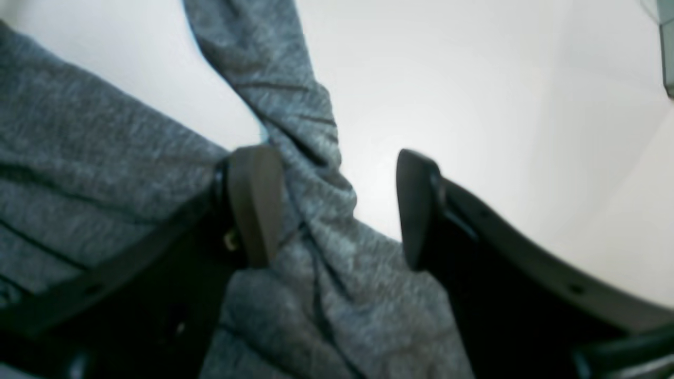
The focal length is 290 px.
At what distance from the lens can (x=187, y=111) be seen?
177 millimetres

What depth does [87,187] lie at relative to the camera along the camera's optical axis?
15.4 cm

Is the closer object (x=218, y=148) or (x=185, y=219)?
(x=185, y=219)

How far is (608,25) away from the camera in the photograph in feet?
0.94

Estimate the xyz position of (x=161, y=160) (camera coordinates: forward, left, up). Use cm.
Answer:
(16.6, 10.2, 1.7)

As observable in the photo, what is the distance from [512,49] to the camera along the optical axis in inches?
9.73

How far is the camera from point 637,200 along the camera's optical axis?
270mm

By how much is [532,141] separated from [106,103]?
0.30 meters

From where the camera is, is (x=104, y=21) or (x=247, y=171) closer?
(x=247, y=171)

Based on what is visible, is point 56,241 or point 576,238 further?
point 576,238

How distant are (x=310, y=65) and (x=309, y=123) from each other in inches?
1.66

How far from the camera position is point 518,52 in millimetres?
248

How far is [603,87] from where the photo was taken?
27.3 centimetres

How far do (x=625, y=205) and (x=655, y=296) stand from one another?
9.1cm

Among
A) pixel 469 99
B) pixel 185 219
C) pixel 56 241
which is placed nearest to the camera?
pixel 185 219

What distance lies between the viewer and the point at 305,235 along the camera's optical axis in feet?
0.61

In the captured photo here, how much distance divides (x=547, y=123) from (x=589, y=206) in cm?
8.2

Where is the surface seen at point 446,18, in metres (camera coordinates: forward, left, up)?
(0.232, -0.088, 0.139)

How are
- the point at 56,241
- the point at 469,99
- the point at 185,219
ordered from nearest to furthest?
the point at 185,219 < the point at 56,241 < the point at 469,99

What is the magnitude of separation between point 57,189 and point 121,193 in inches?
1.20

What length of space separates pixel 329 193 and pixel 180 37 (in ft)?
0.44

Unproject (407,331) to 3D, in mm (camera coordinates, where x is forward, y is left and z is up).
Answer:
(196, -47, -97)

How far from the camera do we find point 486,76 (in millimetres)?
237
